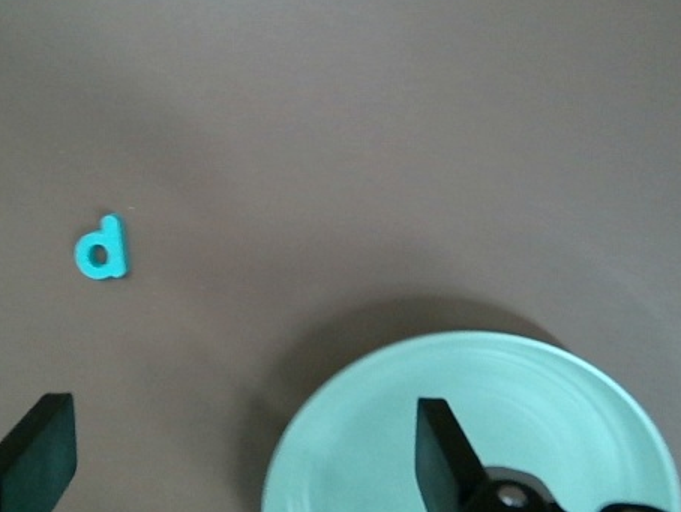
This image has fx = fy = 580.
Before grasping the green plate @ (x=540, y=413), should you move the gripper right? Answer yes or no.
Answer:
Yes.
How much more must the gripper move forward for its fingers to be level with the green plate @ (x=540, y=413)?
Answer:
Around 4.6 inches.
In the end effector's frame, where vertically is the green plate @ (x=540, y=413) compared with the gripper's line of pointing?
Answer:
2.4 inches down.
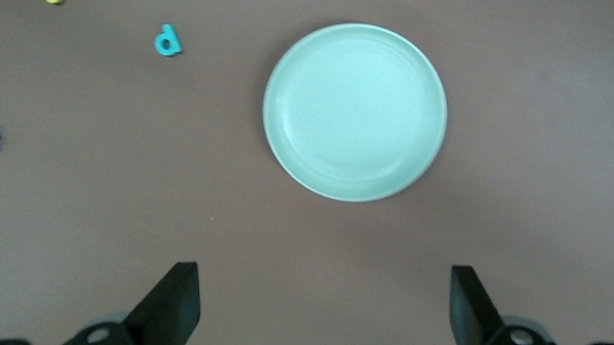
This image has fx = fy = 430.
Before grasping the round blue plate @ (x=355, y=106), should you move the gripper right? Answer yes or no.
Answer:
Yes.
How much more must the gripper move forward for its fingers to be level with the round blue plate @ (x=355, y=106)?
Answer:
Around 12.9 inches.
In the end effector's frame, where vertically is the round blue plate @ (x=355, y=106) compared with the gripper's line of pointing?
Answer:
1.4 inches up.
